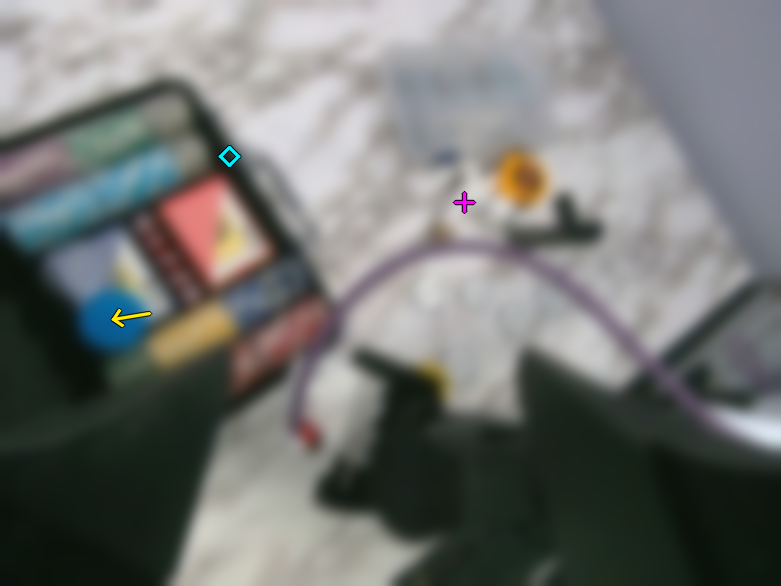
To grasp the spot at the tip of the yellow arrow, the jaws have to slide left.
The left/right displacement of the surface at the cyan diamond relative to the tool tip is 14.8 cm to the left.
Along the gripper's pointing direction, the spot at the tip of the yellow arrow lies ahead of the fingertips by 15.7 cm.
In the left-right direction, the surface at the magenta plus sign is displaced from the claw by 8.5 cm to the right.
